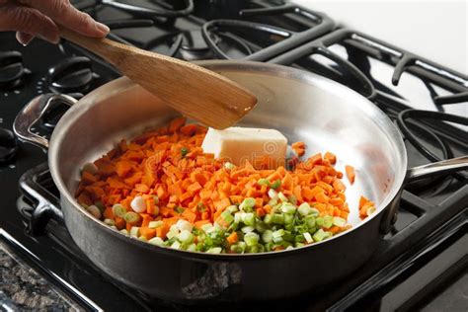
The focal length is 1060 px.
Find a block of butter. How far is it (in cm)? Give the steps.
Pixel: (247, 146)
Endpoints: (203, 140), (285, 150)
Size in the image = √((285 - 203)² + (150 - 140)²) = 83 px
Physical size ≈ 6.8 cm
Distance from the camera = focal length × physical size / size in the image = 1060 × 6.8 / 83 = 86.8 cm
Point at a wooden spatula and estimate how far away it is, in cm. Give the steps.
Pixel: (175, 81)
Endpoints: (60, 30), (246, 113)
Size in the image = √((246 - 60)² + (113 - 30)²) = 204 px
Physical size ≈ 16.0 cm
Distance from the camera = focal length × physical size / size in the image = 1060 × 16.0 / 204 = 83.1 cm
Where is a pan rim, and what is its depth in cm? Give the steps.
Pixel: (235, 66)
Endpoints: (48, 158), (401, 140)
Size in the image = √((401 - 48)² + (158 - 140)²) = 353 px
Physical size ≈ 28.2 cm
Distance from the camera = focal length × physical size / size in the image = 1060 × 28.2 / 353 = 84.7 cm
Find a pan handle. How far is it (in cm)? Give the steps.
Pixel: (36, 116)
Endpoints: (18, 137), (57, 94)
Size in the image = √((57 - 18)² + (137 - 94)²) = 58 px
Physical size ≈ 4.5 cm
Distance from the camera = focal length × physical size / size in the image = 1060 × 4.5 / 58 = 82.2 cm
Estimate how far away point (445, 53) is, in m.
1.003
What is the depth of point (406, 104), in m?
0.971
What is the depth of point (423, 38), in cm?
101.2
